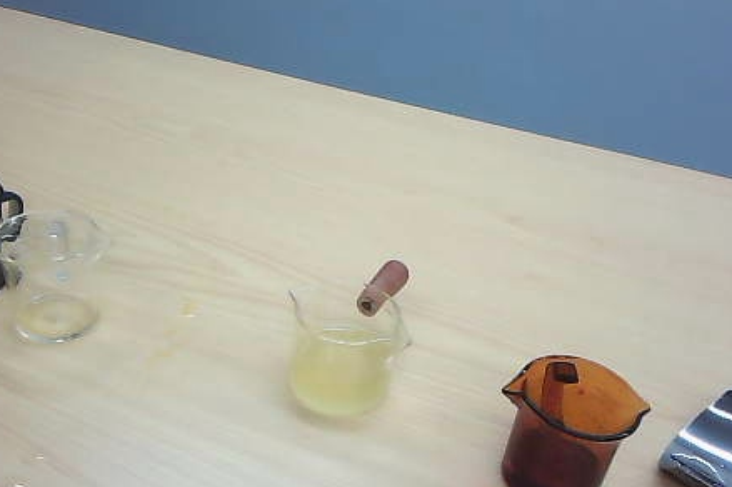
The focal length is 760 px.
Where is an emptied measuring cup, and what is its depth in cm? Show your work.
Location: (54, 247)
Opposite edges: (15, 291), (106, 247)
Apparent span = sqrt((106 - 15)^2 + (291 - 247)^2) = 101 px
True span: about 7.0 cm
Depth = focal length * true span / apparent span = 760 * 7.0 / 101 = 52.7 cm
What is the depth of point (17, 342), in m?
0.455
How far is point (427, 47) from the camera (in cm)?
78.1
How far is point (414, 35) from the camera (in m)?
0.780
